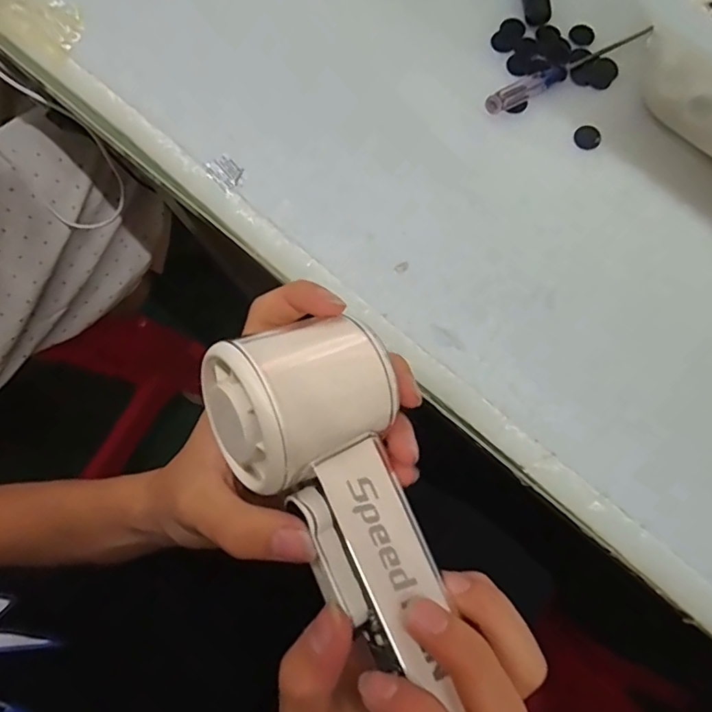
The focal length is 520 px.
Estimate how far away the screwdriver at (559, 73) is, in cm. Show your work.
Edge pixels: (491, 114), (650, 26)
Actual size across the view ≈ 10.8 cm
Size in the image = √((650 − 491)² + (114 − 26)²) = 182 px
Depth = focal length × actual size ÷ size in the image = 520 × 10.8 ÷ 182 = 30.9 cm
